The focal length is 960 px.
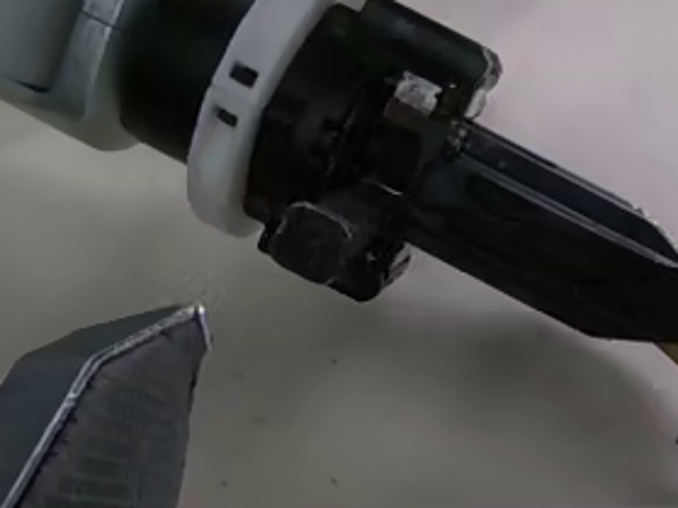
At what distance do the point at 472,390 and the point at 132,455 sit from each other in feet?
0.453

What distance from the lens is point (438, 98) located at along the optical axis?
19.3 centimetres

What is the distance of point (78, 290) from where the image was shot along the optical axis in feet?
0.782

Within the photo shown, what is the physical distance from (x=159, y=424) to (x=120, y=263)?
0.156 m

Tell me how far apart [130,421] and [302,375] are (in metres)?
0.136

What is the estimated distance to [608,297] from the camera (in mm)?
195

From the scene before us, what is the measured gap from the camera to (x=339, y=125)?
19.2 centimetres

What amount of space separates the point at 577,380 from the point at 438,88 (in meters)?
0.072

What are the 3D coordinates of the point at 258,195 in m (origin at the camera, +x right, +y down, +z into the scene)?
(-0.016, -0.012, 0.203)

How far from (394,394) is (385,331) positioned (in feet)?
0.053

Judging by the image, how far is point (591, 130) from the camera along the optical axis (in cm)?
26.0

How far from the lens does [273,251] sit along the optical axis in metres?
0.200

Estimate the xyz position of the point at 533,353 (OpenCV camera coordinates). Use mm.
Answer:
(45, 23, 216)

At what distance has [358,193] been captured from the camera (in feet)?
0.652

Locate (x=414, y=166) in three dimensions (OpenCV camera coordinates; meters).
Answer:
(0.016, -0.018, 0.196)

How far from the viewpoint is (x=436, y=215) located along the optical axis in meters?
0.197

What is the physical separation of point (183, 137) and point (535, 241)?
0.257ft

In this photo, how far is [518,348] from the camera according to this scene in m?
0.217
